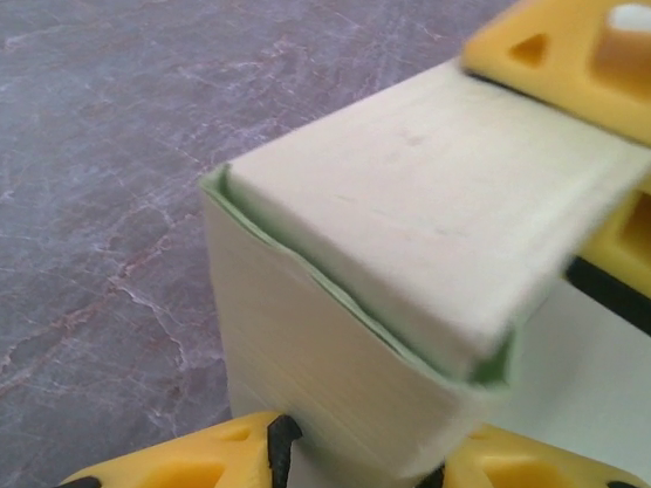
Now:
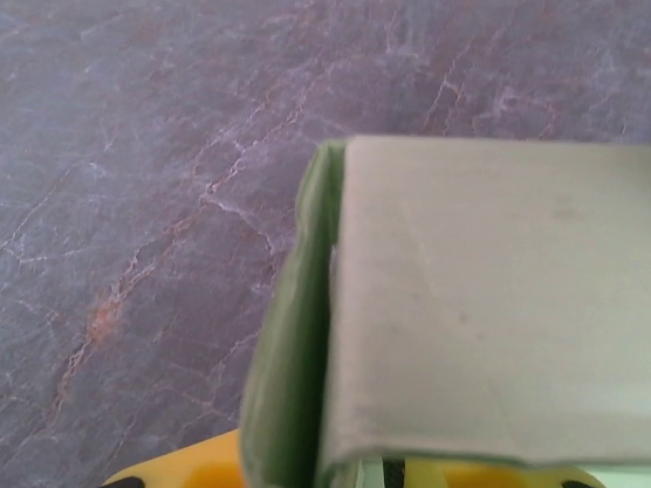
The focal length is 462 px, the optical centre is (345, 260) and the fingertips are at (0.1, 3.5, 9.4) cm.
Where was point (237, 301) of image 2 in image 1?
[127, 433]
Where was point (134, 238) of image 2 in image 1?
[13, 327]
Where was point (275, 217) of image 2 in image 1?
[195, 319]
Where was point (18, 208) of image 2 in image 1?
out of view
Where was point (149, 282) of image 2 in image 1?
[19, 395]
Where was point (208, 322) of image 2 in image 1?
[85, 459]
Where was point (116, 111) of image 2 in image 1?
[28, 149]
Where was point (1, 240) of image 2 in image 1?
out of view
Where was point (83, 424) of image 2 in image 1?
out of view
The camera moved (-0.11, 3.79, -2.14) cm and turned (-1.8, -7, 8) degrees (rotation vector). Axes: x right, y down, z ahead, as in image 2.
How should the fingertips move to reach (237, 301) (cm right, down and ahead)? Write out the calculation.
In image 1: (127, 433)
Lens distortion: small
Corrected for the turn = (127, 433) rotated by (1.8, 7, -8) degrees = (218, 433)
Parallax in y = 433 - 301 = 132 px
Pixels from centre = 433 - 260 = 173 px
Depth = (focal length · move down - pixels from centre · move ahead) / parallax = (462 · 3.79 - 173 · (-2.14)) / 132 = (1750.98 - (-370.22)) / 132 = 2121.2 / 132 = 16.1 cm
Right of the camera = (x - centre x) · depth / focal length = (237 - 345) · 16.1 / 462 = -3.8 cm
Down from the camera = (y - centre y) · depth / focal length = (301 - 260) · 16.1 / 462 = 1.4 cm
Offset = (right, down, depth) - fingertips = (-3.8, 1.4, 16.1) - (0.1, 3.5, 9.4) = (-3.9, -2.1, 6.7) cm
Would the fingertips close on that exact spot? no
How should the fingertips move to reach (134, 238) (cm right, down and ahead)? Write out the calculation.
In image 1: (13, 327)
Lens distortion: small
Corrected for the turn = (13, 327) rotated by (1.8, 7, -8) degrees = (104, 346)
Parallax in y = 346 - 238 = 108 px
Pixels from centre = 346 - 260 = 86 px
Depth = (focal length · move down - pixels from centre · move ahead) / parallax = (462 · 3.79 - 86 · (-2.14)) / 108 = (1750.98 - (-184.04)) / 108 = 1935.02 / 108 = 17.9 cm
Right of the camera = (x - centre x) · depth / focal length = (134 - 345) · 17.9 / 462 = -8.2 cm
Down from the camera = (y - centre y) · depth / focal length = (238 - 260) · 17.9 / 462 = -0.9 cm
Offset = (right, down, depth) - fingertips = (-8.2, -0.9, 17.9) - (0.1, 3.5, 9.4) = (-8.3, -4.4, 8.5) cm
Would the fingertips close on that exact spot? no
